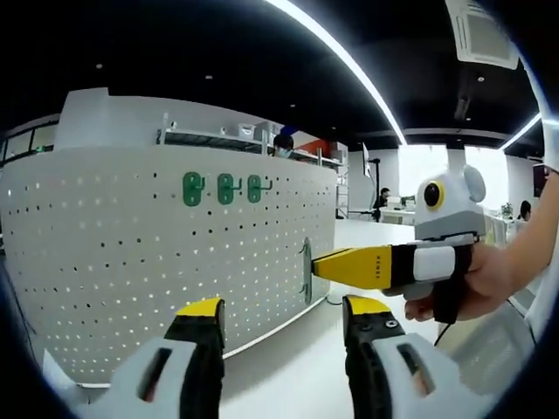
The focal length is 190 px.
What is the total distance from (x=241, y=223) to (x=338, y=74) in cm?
294.7

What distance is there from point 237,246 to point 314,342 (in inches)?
10.53

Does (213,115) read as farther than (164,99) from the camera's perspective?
Yes

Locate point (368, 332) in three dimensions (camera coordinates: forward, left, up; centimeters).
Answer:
(6.7, -4.0, -5.6)

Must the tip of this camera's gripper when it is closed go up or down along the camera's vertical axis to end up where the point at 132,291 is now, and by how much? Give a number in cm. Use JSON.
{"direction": "down", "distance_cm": 4.9}

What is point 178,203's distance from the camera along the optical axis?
0.208 m

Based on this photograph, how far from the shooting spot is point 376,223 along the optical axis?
1.733 meters

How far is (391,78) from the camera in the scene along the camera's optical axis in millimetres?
1957

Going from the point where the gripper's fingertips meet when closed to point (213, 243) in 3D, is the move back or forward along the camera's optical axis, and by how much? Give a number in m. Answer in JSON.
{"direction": "forward", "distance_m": 0.125}

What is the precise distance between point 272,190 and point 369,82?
8.701 feet

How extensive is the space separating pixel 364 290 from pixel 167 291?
55.6 cm

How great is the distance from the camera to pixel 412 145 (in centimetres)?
425.3

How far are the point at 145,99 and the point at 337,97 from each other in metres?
3.192

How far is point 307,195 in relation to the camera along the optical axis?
0.395 m

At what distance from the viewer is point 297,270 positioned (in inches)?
15.49

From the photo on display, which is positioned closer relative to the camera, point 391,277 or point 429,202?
point 391,277

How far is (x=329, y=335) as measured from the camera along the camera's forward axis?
34.0 centimetres

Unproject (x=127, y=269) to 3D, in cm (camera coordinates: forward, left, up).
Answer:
(16.1, 18.9, -6.9)

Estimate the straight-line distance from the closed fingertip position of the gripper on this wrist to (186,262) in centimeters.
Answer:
16.0

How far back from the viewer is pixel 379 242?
1078mm

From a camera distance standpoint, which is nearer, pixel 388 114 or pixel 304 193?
pixel 304 193

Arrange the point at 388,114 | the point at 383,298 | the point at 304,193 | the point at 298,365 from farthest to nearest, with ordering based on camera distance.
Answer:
the point at 388,114 > the point at 383,298 > the point at 304,193 > the point at 298,365

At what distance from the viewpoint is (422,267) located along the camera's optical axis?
0.283ft

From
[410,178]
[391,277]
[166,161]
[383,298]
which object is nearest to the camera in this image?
[391,277]

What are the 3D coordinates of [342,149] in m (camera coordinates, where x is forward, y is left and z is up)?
(4.625, -1.652, 1.733)

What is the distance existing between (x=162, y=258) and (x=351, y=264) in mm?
218

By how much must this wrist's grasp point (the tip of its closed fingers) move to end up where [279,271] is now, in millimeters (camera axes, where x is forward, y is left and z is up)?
(228, 3, -64)
